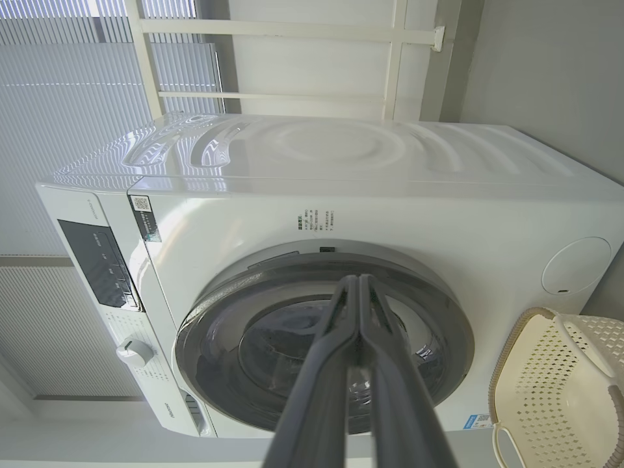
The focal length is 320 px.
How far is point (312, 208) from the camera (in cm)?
37.5
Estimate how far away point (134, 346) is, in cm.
48.6
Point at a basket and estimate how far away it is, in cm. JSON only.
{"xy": [596, 403], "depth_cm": 51.2}
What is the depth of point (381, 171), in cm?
43.6
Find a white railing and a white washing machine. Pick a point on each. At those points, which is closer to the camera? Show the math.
White railing: at (399, 36), depth ≈ 95.6 cm
White washing machine: at (226, 210), depth ≈ 37.0 cm
Compare the depths: 37.0 < 95.6
Closer to the camera: white washing machine
